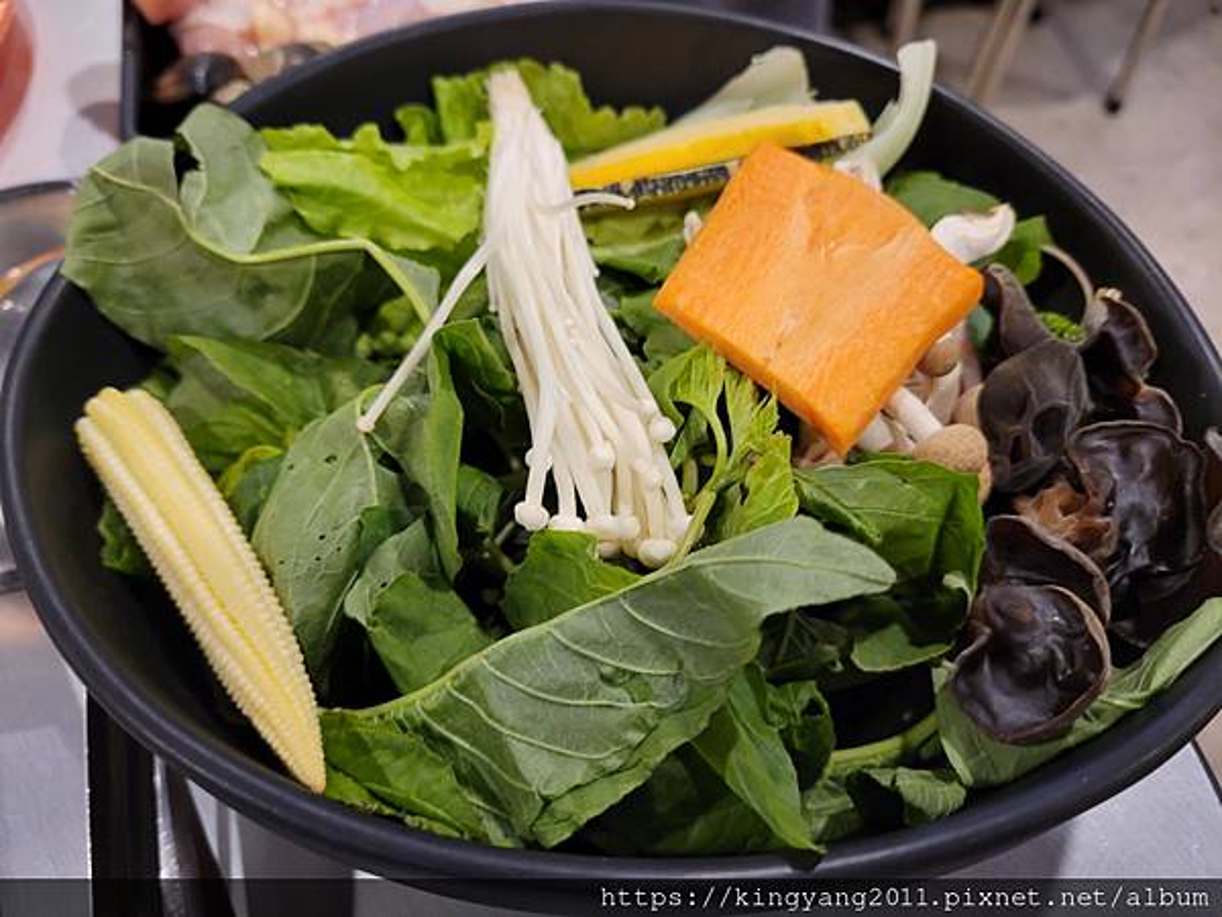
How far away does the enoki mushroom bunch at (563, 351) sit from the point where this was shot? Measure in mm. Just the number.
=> 431
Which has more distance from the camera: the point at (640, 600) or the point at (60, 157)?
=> point at (60, 157)
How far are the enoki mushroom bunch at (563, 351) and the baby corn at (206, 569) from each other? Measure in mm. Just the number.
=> 95
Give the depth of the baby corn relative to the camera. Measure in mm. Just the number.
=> 404
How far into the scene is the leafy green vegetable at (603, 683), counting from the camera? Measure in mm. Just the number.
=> 375
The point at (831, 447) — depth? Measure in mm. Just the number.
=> 421
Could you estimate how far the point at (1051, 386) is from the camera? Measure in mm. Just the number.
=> 431
